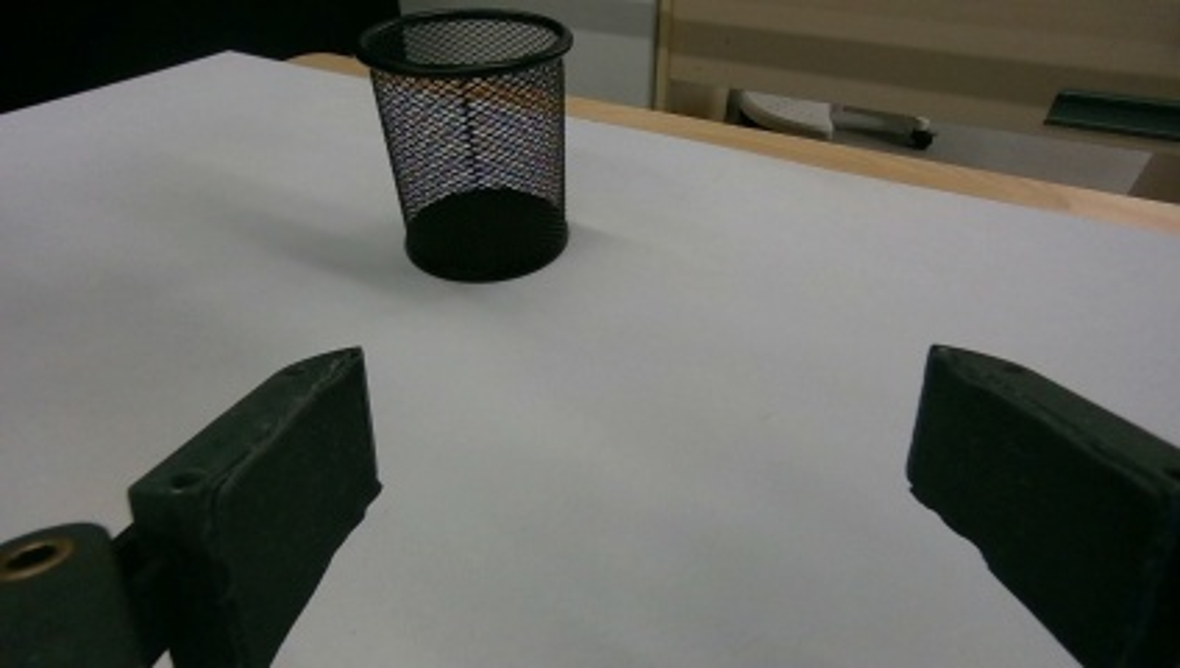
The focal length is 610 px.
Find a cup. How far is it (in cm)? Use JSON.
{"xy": [471, 154], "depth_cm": 24.7}
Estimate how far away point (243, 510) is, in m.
0.063
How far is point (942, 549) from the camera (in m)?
0.176
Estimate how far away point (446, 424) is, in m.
0.215
